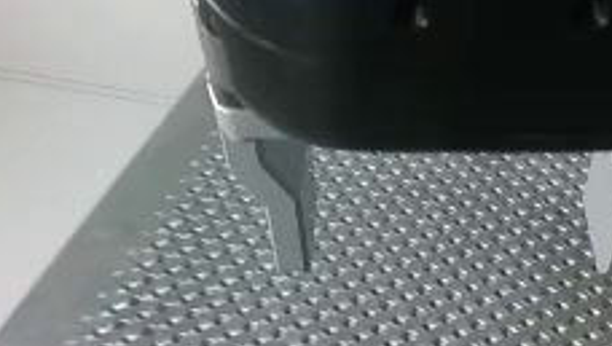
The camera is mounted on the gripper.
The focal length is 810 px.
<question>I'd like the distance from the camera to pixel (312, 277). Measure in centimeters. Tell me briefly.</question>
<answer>Looks like 55.0 centimetres.</answer>
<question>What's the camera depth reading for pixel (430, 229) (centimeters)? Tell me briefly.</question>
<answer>Maybe 57.7 centimetres.</answer>
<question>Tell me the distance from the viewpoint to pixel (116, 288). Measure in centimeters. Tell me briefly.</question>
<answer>The depth is 55.7 centimetres.</answer>
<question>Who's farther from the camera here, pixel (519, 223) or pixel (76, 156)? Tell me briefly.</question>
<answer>The more distant is pixel (76, 156).</answer>
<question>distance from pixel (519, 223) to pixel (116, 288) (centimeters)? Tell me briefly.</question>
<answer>I get 28.2 centimetres.</answer>
